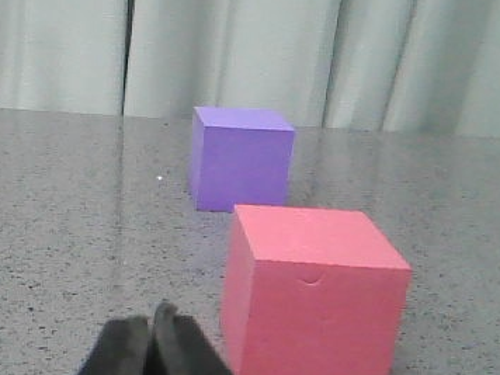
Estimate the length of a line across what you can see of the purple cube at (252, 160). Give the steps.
True size ≈ 6.6 cm
Opposite edges: (192, 157), (290, 162)
Size in the image = √((290 - 192)² + (162 - 157)²) = 98 px
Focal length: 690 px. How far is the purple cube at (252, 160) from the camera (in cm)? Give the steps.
Distance = focal length · true size / size in the image = 690 · 6.6 / 98 = 46.5 cm
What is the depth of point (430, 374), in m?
0.307
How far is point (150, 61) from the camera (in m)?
0.678
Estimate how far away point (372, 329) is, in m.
0.272
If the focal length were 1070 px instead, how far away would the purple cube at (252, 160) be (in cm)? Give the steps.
Distance = focal length · true size / size in the image = 1070 · 6.6 / 98 = 72.1 cm
